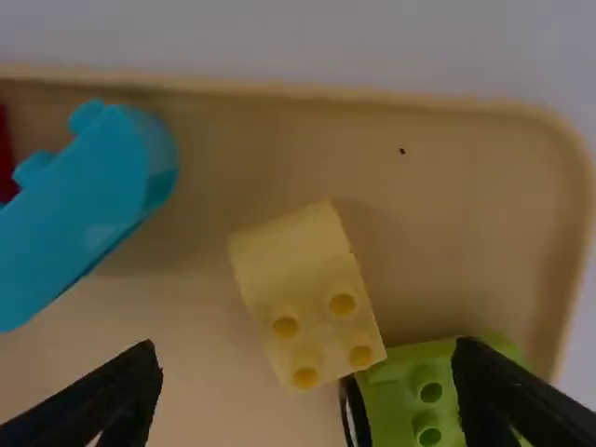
Question: So how far away from us is the blue curved block at pixel (85, 206) in this picture? Give it in inches. Digits only.
Answer: 3.0

Question: teleop check: sideways distance from claw to the green wheeled block at pixel (424, 396)? Give it in inches. Digits only. Positive means right.
Answer: 1.4

Question: Is the gripper to the left of the blue curved block at pixel (85, 206) in the image?
Answer: no

Question: Compute the up-down displacement of the pale yellow curved block at pixel (312, 298) from the gripper's pointing axis in the end effector's frame. Give it in inches. Digits only. Use signs: + is down.
Answer: -0.4

Question: How far ahead of the fingertips is the green wheeled block at pixel (424, 396), measured along the gripper's pointing direction? Give it in inches. Digits only.
Answer: 0.3

Question: How far forward, along the gripper's axis, is the pale yellow curved block at pixel (312, 298) from the tips of the jaws? Give it in inches. Digits only.
Answer: 0.5

